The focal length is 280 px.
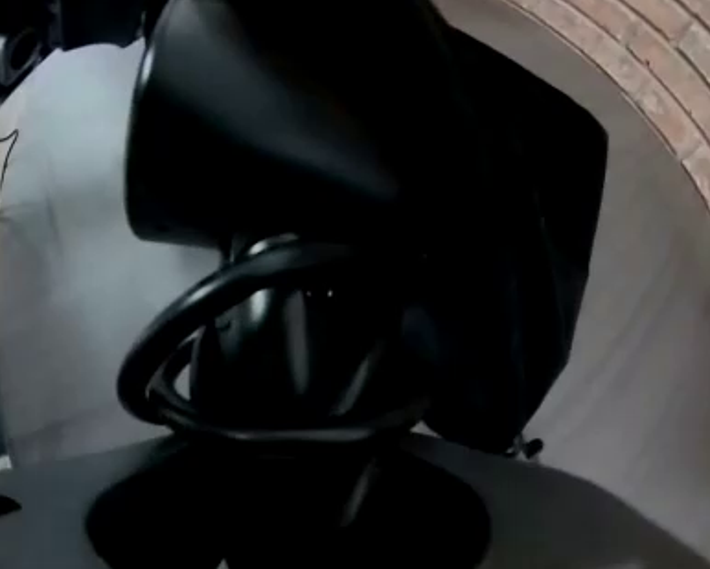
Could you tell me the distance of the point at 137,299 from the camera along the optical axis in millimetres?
132

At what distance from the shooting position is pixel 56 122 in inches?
5.51

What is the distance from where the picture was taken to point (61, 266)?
0.396 feet

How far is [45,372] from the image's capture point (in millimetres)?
102

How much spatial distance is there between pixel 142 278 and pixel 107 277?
0.085 feet

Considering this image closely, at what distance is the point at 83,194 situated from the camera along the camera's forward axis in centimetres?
13.5

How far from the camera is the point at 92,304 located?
0.123 metres

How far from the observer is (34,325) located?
0.106 metres

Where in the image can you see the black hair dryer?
(289, 96)

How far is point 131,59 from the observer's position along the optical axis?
0.579 ft

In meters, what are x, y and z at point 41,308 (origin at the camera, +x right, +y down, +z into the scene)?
(-0.203, 0.017, 0.110)

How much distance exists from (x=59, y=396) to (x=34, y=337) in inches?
1.79

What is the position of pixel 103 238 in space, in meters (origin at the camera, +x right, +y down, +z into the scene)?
(-0.163, -0.031, 0.134)
